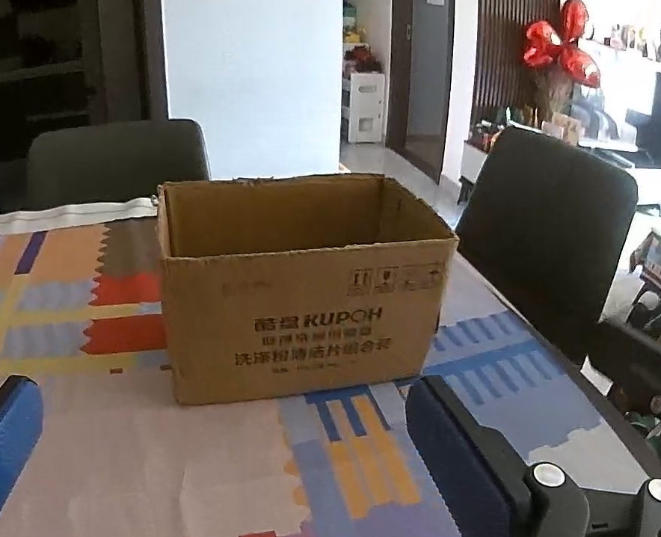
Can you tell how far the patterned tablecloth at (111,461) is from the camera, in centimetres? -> The camera is 30.5 centimetres from the patterned tablecloth at (111,461).
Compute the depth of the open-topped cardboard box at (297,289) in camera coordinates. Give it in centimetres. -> Estimated at 32.8 centimetres.
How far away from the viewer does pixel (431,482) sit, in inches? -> Roughly 12.8 inches from the viewpoint.
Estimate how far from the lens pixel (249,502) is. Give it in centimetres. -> 29.7 centimetres.
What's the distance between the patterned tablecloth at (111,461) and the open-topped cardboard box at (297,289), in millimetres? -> Straight line: 198 millimetres.
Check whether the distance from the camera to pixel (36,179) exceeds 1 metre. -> Nope
